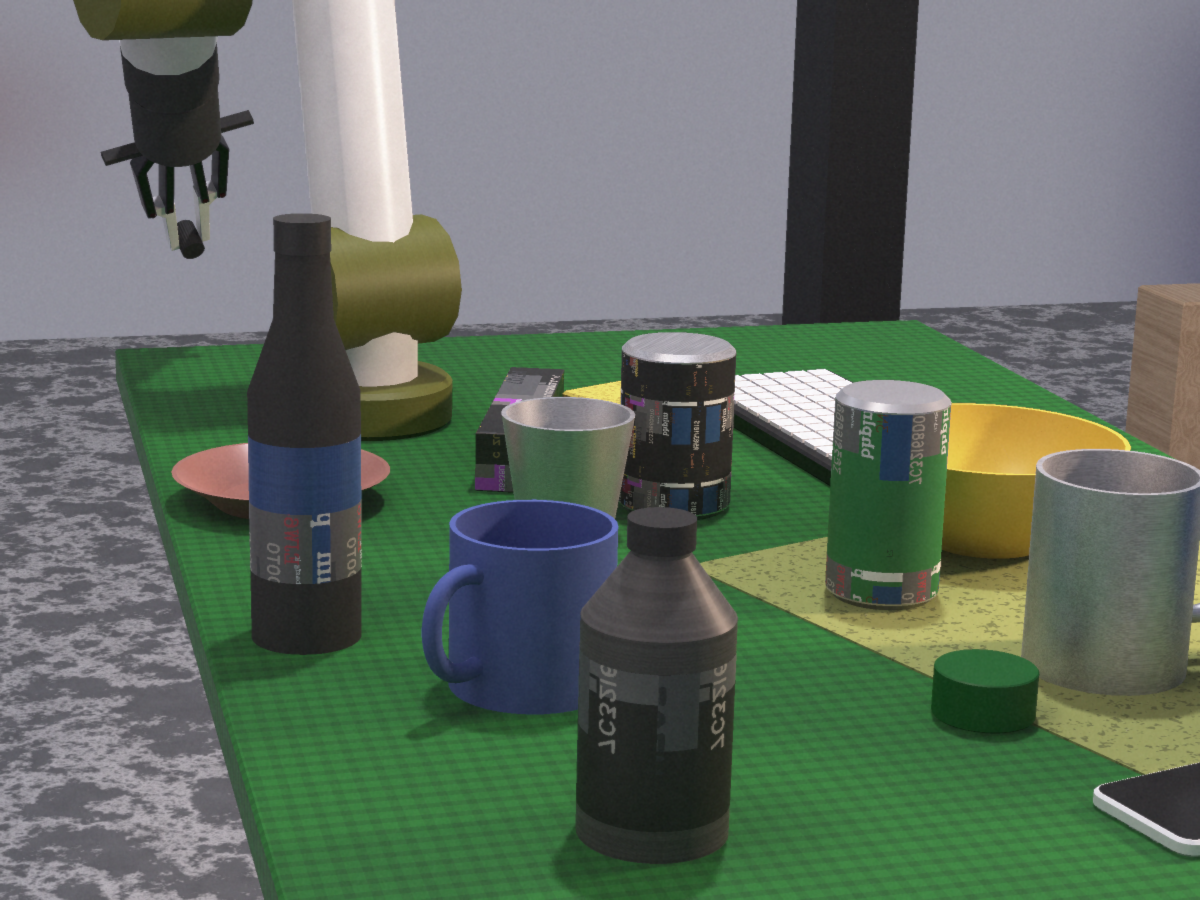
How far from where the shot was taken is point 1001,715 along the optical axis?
3.691ft

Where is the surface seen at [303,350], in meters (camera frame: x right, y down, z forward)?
(-0.154, -0.052, 1.178)

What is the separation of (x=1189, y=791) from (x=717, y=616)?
0.25m

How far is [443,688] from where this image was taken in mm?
1172

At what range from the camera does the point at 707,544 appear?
4.645 feet

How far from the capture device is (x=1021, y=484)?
1.34 meters

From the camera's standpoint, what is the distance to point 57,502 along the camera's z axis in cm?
431.7

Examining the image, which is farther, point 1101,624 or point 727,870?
point 1101,624

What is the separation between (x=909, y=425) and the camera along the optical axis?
126.8 cm

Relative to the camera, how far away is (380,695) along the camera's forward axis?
116.0 cm

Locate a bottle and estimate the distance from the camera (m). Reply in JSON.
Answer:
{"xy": [304, 458], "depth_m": 1.184}

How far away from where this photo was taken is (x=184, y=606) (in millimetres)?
1334

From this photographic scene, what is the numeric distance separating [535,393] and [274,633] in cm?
43.8

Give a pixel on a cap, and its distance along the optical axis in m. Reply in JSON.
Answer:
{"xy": [189, 240], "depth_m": 1.886}

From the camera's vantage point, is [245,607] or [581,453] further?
[581,453]

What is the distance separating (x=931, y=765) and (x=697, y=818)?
0.529 ft

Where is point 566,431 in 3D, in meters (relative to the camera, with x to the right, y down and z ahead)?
(-0.020, -0.011, 1.370)

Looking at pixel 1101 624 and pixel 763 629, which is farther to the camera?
pixel 763 629

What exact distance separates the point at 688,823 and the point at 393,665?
0.27 meters
